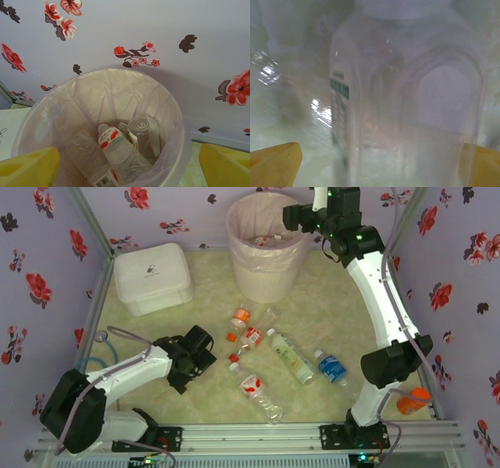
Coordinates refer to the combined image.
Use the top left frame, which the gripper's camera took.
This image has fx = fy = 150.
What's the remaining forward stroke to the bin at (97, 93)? About 268 millimetres
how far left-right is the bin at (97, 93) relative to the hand Left: 72 millimetres
